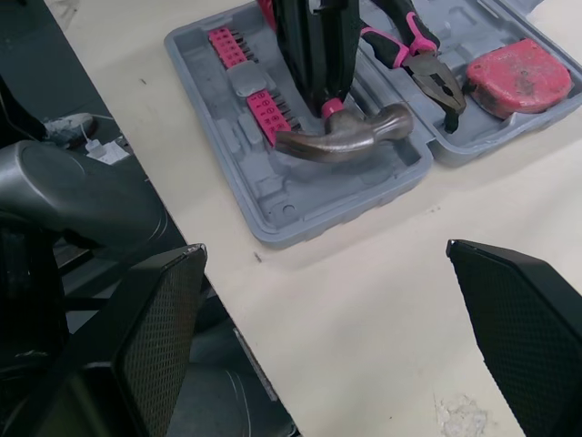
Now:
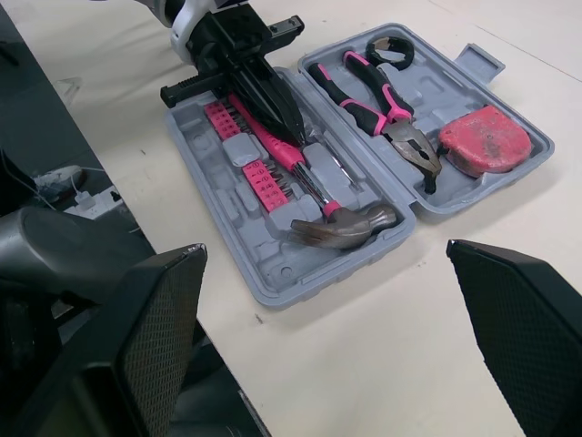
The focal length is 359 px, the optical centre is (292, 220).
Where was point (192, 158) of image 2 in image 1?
[193, 87]
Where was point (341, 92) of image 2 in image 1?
[360, 20]
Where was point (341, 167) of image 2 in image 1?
[354, 100]
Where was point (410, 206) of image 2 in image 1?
[428, 144]
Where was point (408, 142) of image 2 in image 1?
[431, 76]
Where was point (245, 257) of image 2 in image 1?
[245, 191]
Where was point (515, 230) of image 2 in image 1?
[542, 178]
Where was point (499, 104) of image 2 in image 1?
[539, 37]
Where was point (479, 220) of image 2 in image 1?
[503, 166]
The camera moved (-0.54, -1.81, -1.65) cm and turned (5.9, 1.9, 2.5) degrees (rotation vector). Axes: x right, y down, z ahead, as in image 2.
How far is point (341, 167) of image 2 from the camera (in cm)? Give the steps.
Match in image 1: (354, 100)
Lens distortion: small
Corrected for the turn = (354, 100) rotated by (-5.9, -1.9, -2.5) degrees = (336, 138)
Disparity in y = 138 - 167 = -29 px
Pixels from centre = 138 - 220 = -82 px
Depth = (focal length × move down - pixels from centre × move ahead) / disparity = (359 × (-1.81) - (-82) × (-1.65)) / (-29) = (-649.79 - 135.3) / (-29) = -785.09 / (-29) = 27.1 cm
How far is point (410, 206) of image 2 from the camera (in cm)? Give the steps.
Match in image 1: (428, 144)
Lens distortion: small
Corrected for the turn = (428, 144) rotated by (-5.9, -1.9, -2.5) degrees = (410, 177)
Disparity in y = 177 - 206 = -29 px
Pixels from centre = 177 - 220 = -43 px
Depth = (focal length × move down - pixels from centre × move ahead) / disparity = (359 × (-1.81) - (-43) × (-1.65)) / (-29) = (-649.79 - 70.95) / (-29) = -720.74 / (-29) = 24.9 cm
